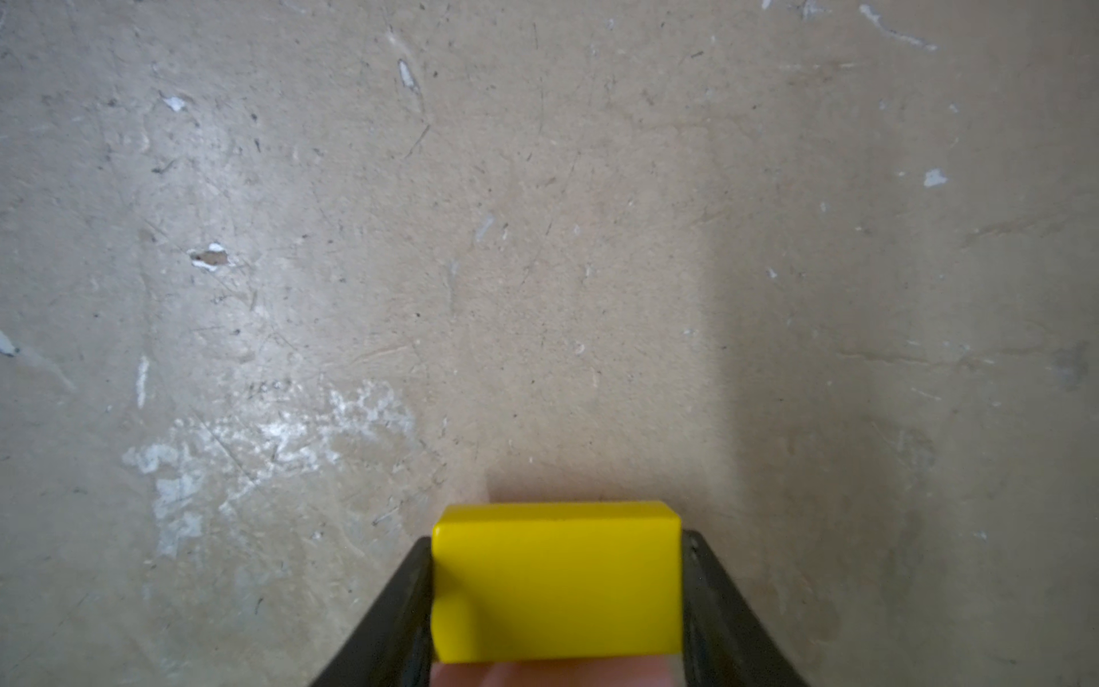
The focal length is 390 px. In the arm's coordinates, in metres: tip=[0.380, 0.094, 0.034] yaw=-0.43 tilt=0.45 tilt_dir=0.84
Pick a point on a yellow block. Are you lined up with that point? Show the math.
Yellow block: at (556, 585)
Going straight down, the gripper lands at: (543, 562)
Offset right in the picture ≈ 0.002 m
Offset up in the picture ≈ -0.001 m
Picture right, in the arm's axes = (cos(yaw), sin(yaw)) = (cos(-0.43), sin(-0.43)) = (0.909, -0.417)
Picture up, in the arm's axes = (-sin(yaw), cos(yaw)) = (0.417, 0.909)
Move = offset right × picture right + offset up × picture up = 0.002 × (0.909, -0.417) + (-0.001) × (0.417, 0.909) = (0.001, -0.002) m
Target = tip + move = (0.380, 0.094) + (0.001, -0.002) = (0.381, 0.092) m
Length of the move = √(0.001² + (-0.002)²) = 0.002 m
Lined up (within 0.02 m)? 0.002 < 0.02, so yes
